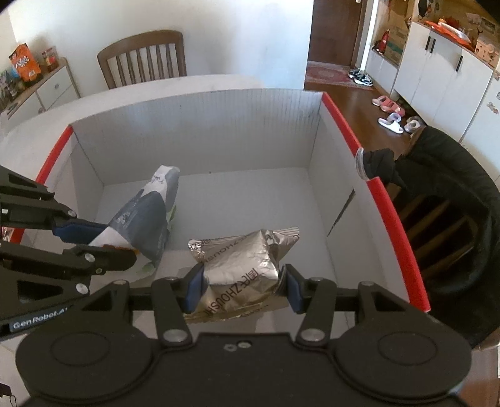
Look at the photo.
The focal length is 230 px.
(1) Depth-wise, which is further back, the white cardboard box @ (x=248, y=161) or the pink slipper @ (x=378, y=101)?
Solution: The pink slipper.
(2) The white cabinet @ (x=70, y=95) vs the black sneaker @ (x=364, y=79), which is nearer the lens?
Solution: The white cabinet.
